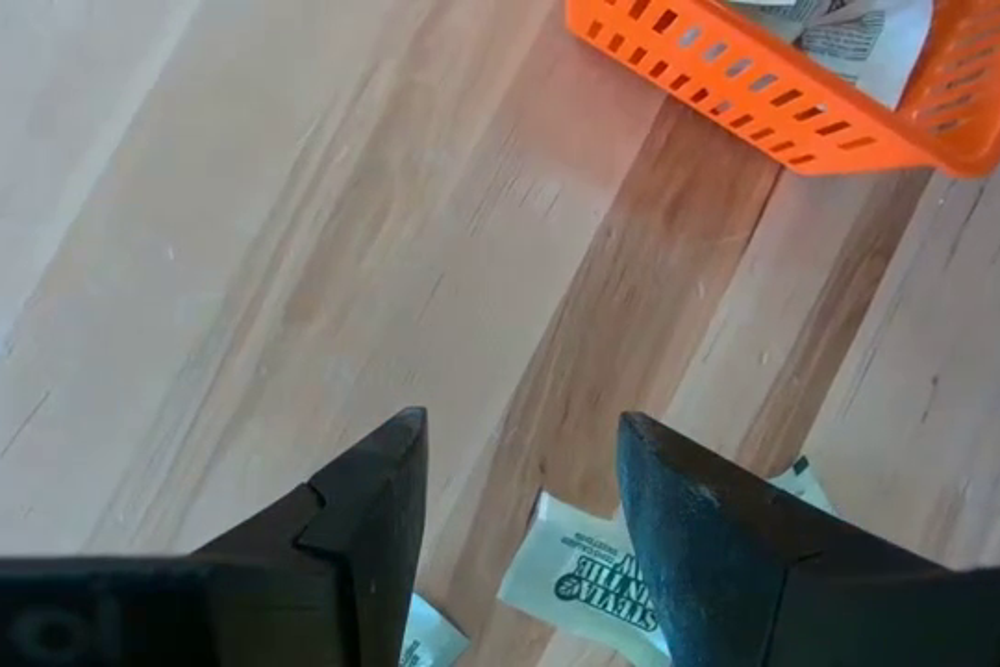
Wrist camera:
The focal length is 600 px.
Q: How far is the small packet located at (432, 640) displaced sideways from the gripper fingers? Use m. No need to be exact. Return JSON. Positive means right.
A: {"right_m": -0.02}
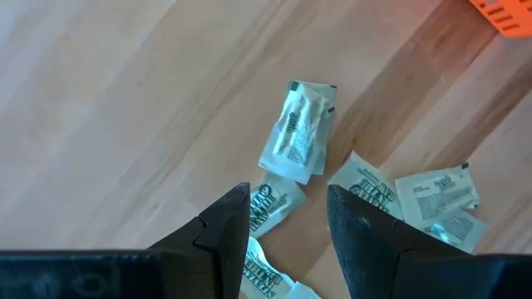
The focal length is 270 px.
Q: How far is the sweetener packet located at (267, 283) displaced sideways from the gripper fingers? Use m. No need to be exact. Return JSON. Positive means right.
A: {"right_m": -0.01}
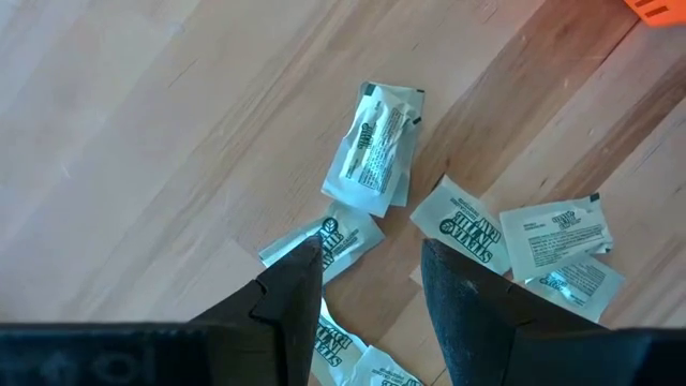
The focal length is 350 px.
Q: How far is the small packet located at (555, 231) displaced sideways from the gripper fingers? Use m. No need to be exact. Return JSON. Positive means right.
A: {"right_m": 0.10}
